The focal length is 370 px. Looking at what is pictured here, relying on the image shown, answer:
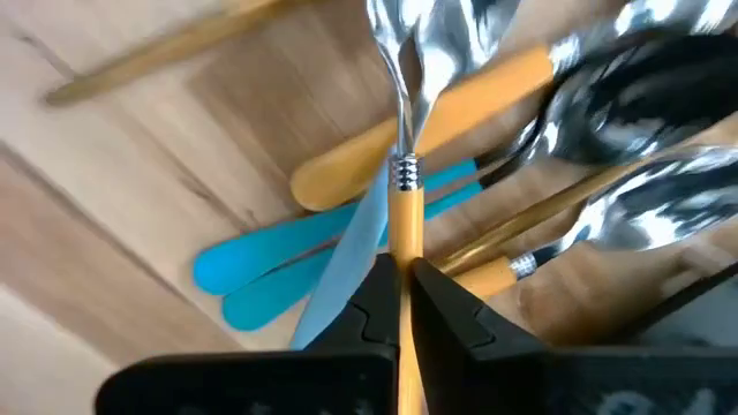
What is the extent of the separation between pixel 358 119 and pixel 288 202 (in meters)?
0.040

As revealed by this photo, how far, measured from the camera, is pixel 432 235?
0.148 m

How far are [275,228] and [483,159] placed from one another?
8.1 cm

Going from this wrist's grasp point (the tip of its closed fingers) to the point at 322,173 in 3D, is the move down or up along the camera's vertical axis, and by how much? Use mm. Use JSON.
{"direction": "up", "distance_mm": 30}

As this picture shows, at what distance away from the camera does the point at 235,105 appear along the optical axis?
12.3 centimetres

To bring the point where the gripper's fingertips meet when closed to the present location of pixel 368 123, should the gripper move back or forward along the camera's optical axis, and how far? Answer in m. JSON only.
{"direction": "forward", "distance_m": 0.022}

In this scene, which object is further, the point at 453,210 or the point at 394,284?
the point at 453,210

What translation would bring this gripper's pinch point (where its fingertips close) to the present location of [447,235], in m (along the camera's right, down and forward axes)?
(0.018, -0.007, 0.039)

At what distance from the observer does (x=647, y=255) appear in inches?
6.52

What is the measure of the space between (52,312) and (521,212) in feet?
0.611

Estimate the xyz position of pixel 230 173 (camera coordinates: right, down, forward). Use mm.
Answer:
(-52, -12, 132)

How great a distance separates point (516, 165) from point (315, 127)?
0.246 ft

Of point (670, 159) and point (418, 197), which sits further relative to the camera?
point (670, 159)

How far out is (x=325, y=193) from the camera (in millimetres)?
131

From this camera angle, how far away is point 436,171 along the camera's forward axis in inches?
5.44

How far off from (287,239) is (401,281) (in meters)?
0.061

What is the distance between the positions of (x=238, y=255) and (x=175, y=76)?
65 millimetres

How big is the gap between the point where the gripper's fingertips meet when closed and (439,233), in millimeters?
42

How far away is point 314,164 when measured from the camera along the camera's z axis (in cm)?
12.8

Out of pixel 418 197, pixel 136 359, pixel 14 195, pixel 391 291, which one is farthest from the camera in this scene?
pixel 136 359

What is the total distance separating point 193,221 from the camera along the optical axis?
0.136 metres

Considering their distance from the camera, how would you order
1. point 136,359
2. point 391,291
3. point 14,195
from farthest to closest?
point 136,359 → point 14,195 → point 391,291

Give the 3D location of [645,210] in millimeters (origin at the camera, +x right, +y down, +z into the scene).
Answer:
(104, 2, 144)

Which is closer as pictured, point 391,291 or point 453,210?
point 391,291

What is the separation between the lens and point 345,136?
132mm

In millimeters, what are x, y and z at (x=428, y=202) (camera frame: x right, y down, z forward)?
(20, -2, 141)

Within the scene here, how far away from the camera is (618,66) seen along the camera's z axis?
0.406 ft
